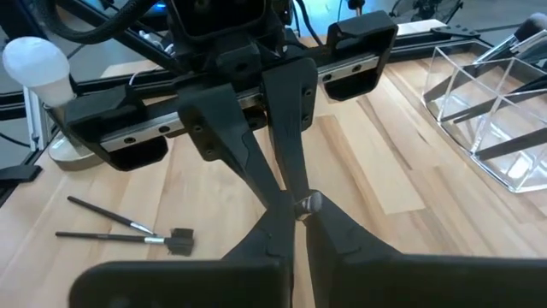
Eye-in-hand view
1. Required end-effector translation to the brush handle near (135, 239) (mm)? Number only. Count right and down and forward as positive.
-144, 117, 129
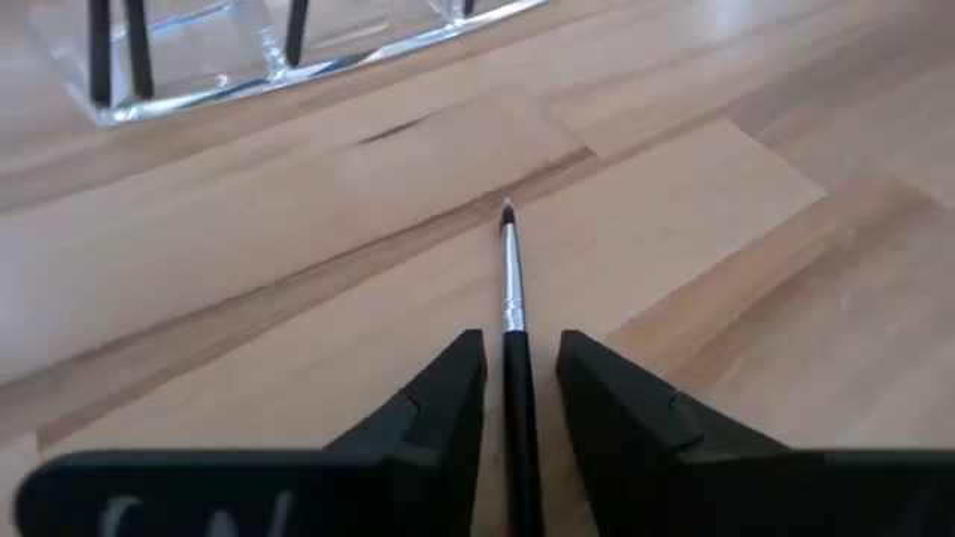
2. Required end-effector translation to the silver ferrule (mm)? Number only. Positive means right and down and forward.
-3, -10, 10
